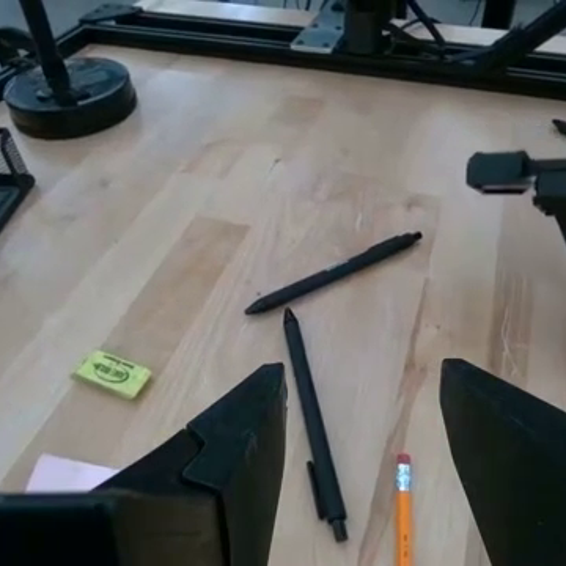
Horizontally in the frame, is the hand to the right or left of the orange pencil at (403, 503)?
Left.
In the picture, would the black pen at (312, 417) be moved right or left to get to the orange pencil at (403, 503)?
Right.
Down or up in the image: which way moves the gripper away from the black pen at (312, 417)?
Up.
The orange pencil at (403, 503) stays where it is. Does the black pen at (312, 417) need to move up or down in the image to get there?
Down.
